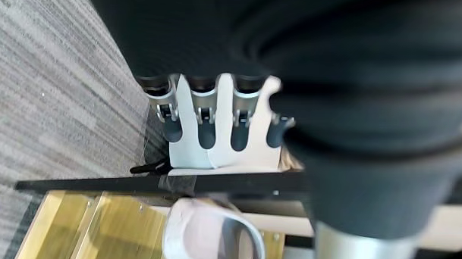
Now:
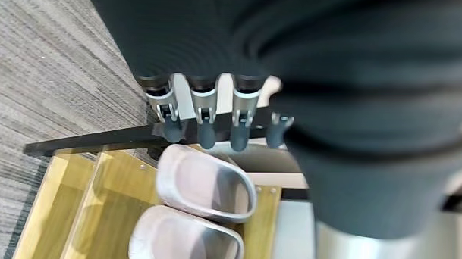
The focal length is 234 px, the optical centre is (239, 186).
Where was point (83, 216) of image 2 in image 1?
out of view
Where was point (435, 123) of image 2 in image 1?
on the gripper
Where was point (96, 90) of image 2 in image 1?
[95, 126]
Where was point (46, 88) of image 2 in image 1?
[44, 124]
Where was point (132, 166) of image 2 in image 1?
[131, 208]
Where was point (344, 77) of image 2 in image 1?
on the gripper
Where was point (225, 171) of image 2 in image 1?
[229, 219]
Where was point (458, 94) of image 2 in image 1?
on the gripper
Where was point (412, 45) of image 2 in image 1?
on the gripper
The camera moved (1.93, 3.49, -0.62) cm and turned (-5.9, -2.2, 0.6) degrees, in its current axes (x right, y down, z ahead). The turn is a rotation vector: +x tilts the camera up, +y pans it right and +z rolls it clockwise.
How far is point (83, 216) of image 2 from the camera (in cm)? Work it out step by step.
Match in image 1: out of view, so can't triangulate
Depth ≈ 36.2 cm
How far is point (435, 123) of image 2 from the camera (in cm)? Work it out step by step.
Match in image 1: it moves with the camera, so can't triangulate
Depth ≈ 4.6 cm
